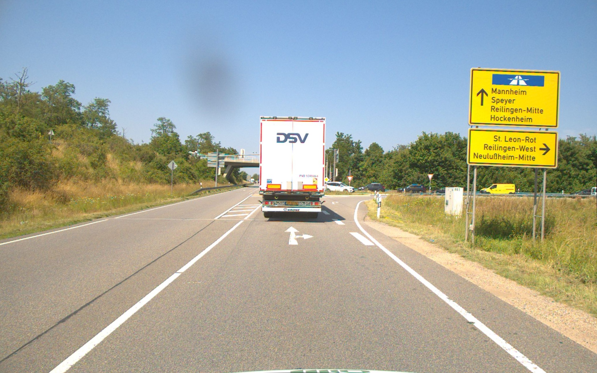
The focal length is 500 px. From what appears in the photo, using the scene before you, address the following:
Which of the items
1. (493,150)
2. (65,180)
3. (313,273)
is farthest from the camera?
(65,180)

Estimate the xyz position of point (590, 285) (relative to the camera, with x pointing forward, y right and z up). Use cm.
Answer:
(853, 487, -165)

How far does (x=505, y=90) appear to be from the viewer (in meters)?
12.9

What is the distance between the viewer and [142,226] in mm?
17124

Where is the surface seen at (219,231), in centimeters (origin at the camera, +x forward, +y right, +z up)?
(1569, -262, -142)

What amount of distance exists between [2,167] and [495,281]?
22142 mm

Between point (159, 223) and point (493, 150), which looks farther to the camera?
point (159, 223)

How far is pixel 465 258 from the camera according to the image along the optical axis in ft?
35.9

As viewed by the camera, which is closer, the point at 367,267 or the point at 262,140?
the point at 367,267

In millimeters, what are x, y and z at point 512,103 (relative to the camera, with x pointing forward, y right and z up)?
(12883, 5366, 1969)

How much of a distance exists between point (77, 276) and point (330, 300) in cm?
431

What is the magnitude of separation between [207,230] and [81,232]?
12.2ft

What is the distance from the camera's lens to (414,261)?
9920mm

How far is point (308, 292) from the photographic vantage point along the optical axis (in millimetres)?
7132

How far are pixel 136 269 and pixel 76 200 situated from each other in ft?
78.6

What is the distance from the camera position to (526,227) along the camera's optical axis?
14605 millimetres

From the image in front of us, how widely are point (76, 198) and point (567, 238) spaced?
91.4 feet

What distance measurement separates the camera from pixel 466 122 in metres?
13.0

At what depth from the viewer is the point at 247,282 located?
769cm

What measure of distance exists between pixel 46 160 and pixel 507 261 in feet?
82.4

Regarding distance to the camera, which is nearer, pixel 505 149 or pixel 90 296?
pixel 90 296

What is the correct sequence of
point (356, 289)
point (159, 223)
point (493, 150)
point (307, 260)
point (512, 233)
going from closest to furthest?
1. point (356, 289)
2. point (307, 260)
3. point (493, 150)
4. point (512, 233)
5. point (159, 223)

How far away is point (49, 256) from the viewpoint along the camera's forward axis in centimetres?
1015
